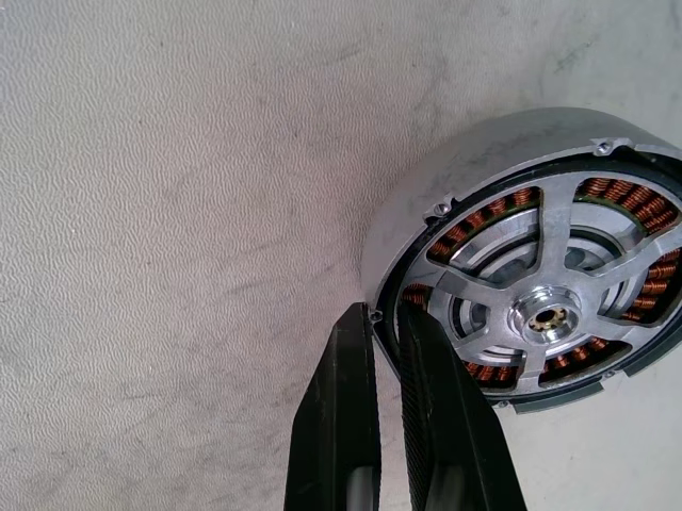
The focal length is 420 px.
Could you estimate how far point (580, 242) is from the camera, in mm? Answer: Roughly 88 millimetres
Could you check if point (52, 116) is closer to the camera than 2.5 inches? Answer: No
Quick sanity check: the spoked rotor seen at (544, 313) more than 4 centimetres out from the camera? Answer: Yes
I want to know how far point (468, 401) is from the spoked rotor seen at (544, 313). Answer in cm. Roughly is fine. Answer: Roughly 4 centimetres
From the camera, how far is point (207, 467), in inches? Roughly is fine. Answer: Roughly 5 inches
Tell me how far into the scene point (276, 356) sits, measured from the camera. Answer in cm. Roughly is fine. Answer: Roughly 12 centimetres
